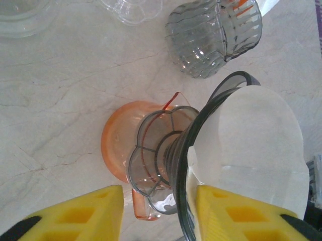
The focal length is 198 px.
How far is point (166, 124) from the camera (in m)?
0.173
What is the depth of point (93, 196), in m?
0.077
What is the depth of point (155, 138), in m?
0.168
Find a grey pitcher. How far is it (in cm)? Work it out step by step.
Location: (201, 40)
Edge pixels: (165, 39), (259, 39)
Size in the image = 259 - 165 = 94 px
Actual size ~ 11.7 cm
Distance = focal length * actual size / size in the image = 198 * 11.7 / 94 = 24.6 cm
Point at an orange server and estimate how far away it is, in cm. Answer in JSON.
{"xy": [118, 141], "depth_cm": 24.3}
